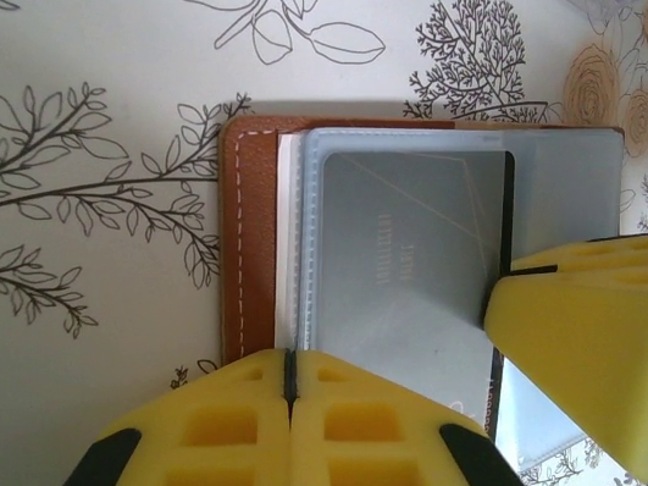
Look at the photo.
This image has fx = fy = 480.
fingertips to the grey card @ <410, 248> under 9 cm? Yes.
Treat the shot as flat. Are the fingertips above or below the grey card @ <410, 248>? Below.
